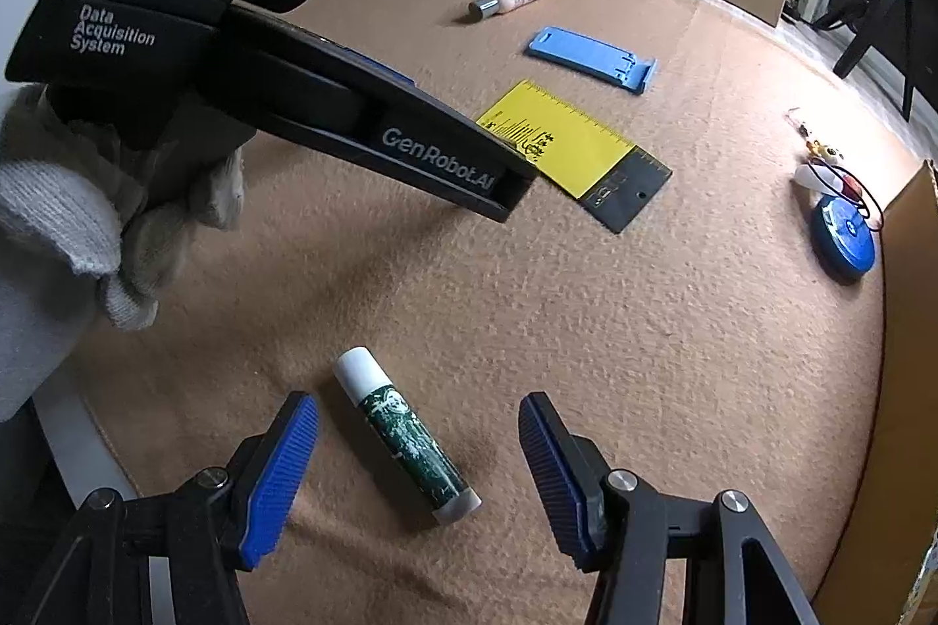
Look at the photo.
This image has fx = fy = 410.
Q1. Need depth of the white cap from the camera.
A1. ~5.5 in

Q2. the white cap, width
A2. ~0.6 in

